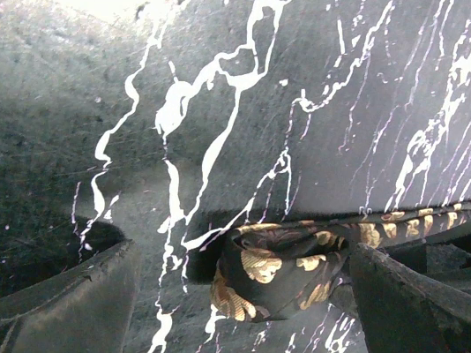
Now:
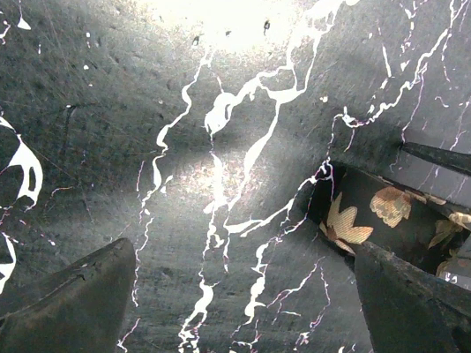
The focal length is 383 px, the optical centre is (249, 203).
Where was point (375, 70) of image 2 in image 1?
[331, 46]
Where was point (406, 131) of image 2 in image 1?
[353, 111]
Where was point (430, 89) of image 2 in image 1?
[375, 66]
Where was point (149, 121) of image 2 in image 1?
[83, 127]
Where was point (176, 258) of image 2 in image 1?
hidden
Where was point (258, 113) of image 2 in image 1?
[217, 104]
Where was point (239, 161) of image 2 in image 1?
[197, 165]
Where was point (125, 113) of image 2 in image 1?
[48, 120]
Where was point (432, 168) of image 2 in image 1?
[371, 146]
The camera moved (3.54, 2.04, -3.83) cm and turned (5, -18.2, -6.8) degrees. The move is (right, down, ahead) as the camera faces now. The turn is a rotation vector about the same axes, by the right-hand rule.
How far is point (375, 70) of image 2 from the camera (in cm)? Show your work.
Match in image 1: (331, 46)
Lens distortion: small
With the camera's turn undone = (331, 46) rotated by (-5, 18.2, 6.8) degrees = (486, 85)
Disparity in x = 486 − 375 = 111 px
Pixels from centre = 486 − 249 = 237 px
Depth = (focal length × move right − pixels from centre × move ahead) ÷ disparity = (383 × 3.54 − 237 × (-3.83)) ÷ 111 = (1355.82 − (-907.71)) ÷ 111 = 2263.53 ÷ 111 = 20.4 cm
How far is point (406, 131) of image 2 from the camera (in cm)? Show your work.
Match in image 1: (353, 111)
Lens distortion: small
With the camera's turn undone = (353, 111) rotated by (-5, 18.2, 6.8) degrees = (508, 157)
Disparity in x = 508 − 406 = 102 px
Pixels from centre = 508 − 249 = 259 px
Depth = (focal length × move right − pixels from centre × move ahead) ÷ disparity = (383 × 3.54 − 259 × (-3.83)) ÷ 102 = (1355.82 − (-991.97)) ÷ 102 = 2347.79 ÷ 102 = 23.0 cm
